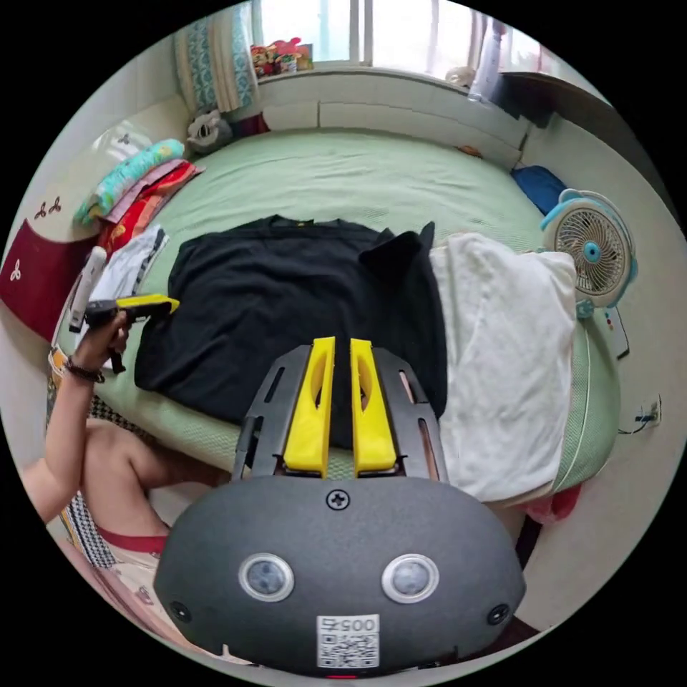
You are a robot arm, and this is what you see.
1. Give a pixel on the black shirt, and its distance along the optical axis in centimeters.
<286, 315>, 31.0 cm
2. How far is the bed at <343, 172> from where the picture was taken?
It's about 50.5 cm away.
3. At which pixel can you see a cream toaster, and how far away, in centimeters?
I don't see the cream toaster anywhere in the frame.
